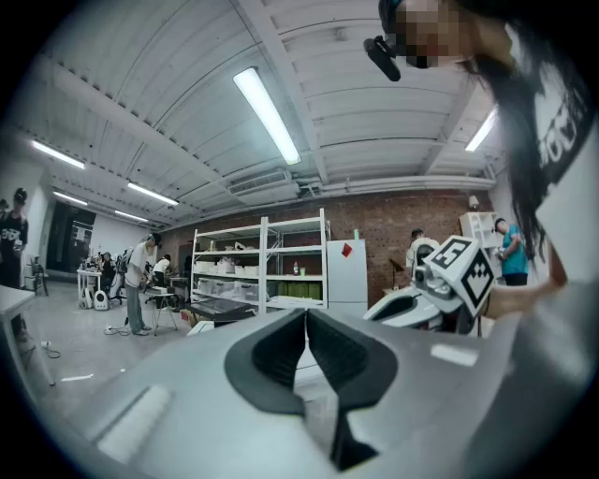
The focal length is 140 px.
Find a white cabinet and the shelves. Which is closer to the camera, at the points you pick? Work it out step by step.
White cabinet: at (346, 272), depth ≈ 183.4 cm
Shelves: at (263, 267), depth ≈ 215.8 cm
Compare the depths: 183.4 < 215.8
Closer: white cabinet
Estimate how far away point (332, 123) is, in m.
1.521
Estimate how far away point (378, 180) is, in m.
2.130
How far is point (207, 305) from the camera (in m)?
1.550
